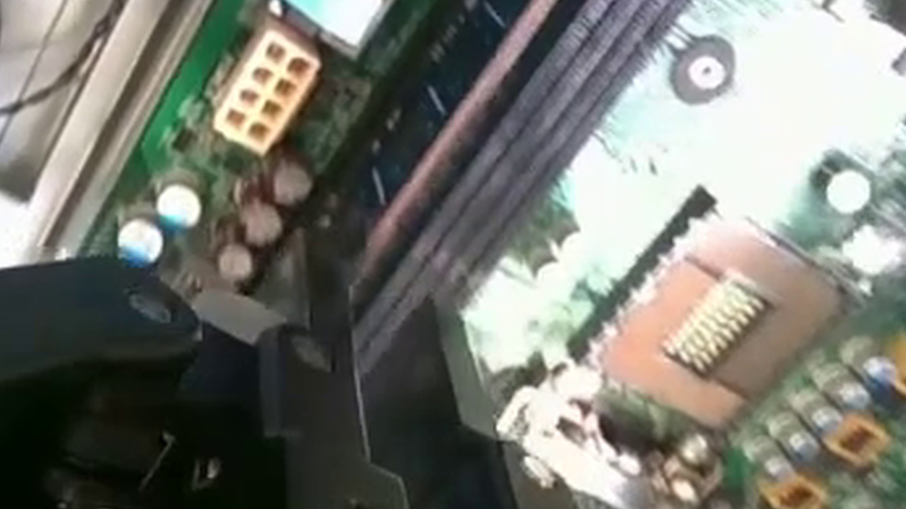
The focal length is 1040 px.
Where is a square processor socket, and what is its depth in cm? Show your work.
Location: (710, 337)
Edges: (655, 399), (786, 249)
Size in pixels = sqrt((786 - 655)^2 + (399 - 249)^2) = 199 px
Actual size: about 4.0 cm
Distance from the camera = focal length * actual size / size in pixels = 1040 * 4.0 / 199 = 20.9 cm
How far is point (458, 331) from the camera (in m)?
0.147
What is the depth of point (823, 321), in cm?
21.2
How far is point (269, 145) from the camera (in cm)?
17.4
